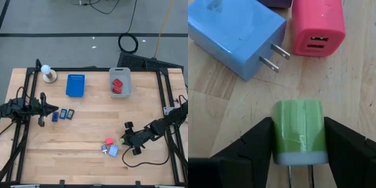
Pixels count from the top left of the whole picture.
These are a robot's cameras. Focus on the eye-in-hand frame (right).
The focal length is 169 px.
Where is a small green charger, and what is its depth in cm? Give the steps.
Location: (299, 128)
Edge pixels: (273, 144), (325, 142)
Span in pixels = sqrt((325 - 273)**2 + (144 - 142)**2) = 52 px
Real span ~ 2.8 cm
Distance = focal length * real span / span in pixels = 169 * 2.8 / 52 = 9.1 cm
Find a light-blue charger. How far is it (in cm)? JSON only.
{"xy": [230, 32], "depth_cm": 10.5}
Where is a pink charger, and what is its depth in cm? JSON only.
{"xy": [318, 25], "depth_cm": 10.9}
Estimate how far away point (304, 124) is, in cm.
8.8
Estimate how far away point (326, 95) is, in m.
0.128
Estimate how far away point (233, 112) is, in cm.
11.6
